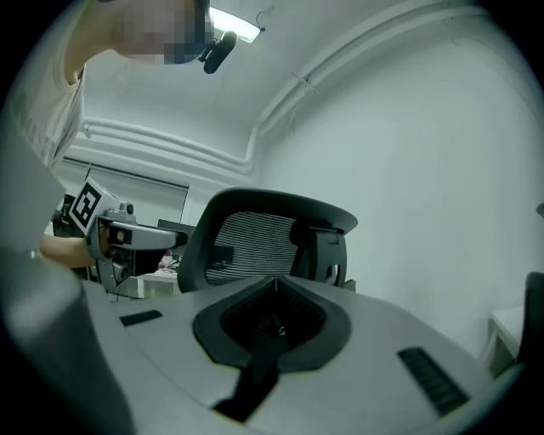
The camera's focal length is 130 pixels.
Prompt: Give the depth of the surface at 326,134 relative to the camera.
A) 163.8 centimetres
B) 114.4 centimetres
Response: B)

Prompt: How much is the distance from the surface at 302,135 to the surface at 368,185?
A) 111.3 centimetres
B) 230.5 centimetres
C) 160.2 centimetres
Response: A)

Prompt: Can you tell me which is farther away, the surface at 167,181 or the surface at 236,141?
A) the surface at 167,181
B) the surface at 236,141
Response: B)

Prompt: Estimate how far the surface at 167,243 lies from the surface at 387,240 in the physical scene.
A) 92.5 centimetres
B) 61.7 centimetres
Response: A)

